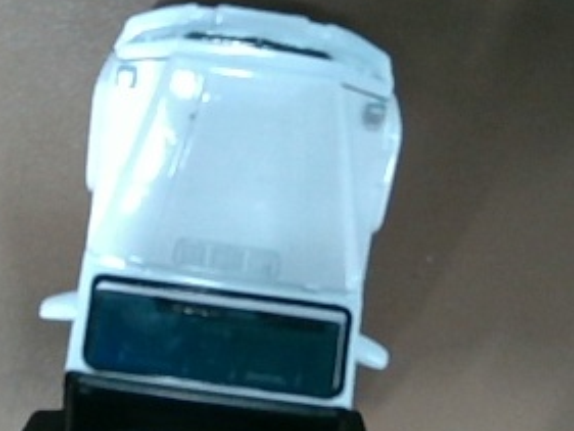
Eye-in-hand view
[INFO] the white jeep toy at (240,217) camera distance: 132 mm
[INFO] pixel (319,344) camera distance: 133 mm
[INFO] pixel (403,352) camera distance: 177 mm
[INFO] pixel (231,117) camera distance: 131 mm
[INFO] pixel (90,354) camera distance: 130 mm
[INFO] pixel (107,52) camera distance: 147 mm
